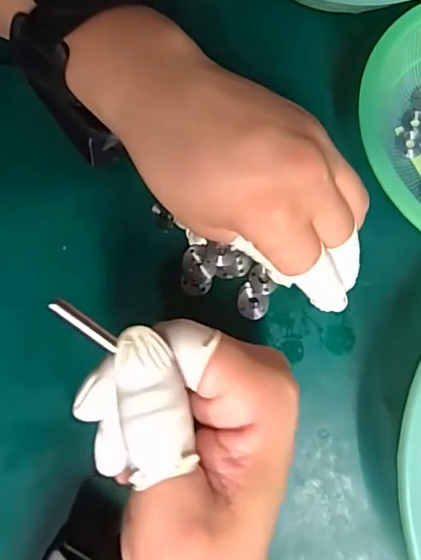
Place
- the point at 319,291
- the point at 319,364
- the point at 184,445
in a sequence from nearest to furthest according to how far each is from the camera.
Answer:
the point at 184,445
the point at 319,291
the point at 319,364

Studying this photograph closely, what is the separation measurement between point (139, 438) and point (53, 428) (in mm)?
124

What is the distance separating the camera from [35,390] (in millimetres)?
302

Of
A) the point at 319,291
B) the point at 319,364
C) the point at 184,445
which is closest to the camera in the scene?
the point at 184,445

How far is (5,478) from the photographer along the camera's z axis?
11.71 inches

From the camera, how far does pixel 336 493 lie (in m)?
0.286

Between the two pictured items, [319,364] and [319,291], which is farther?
[319,364]

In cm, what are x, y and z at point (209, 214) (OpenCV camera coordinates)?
(0.0, -3.0, 22.6)

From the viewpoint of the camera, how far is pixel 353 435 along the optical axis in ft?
0.948

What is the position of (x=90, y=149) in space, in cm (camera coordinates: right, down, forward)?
(-6.4, -7.2, 27.7)

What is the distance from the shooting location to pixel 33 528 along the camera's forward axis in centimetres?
29.4

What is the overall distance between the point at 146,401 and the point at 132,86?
0.409ft

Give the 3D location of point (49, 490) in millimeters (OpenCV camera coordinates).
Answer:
(-74, 95, 295)

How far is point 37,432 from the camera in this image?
0.299m

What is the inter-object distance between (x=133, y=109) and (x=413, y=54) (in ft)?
0.581

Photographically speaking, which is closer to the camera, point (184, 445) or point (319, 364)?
point (184, 445)

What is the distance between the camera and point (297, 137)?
8.16 inches

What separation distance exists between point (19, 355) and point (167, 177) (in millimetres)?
139

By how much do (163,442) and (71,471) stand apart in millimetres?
123

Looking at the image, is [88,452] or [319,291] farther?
[88,452]

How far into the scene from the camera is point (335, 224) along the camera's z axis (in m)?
0.230

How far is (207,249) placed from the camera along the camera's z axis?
0.966 feet

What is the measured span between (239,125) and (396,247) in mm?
133
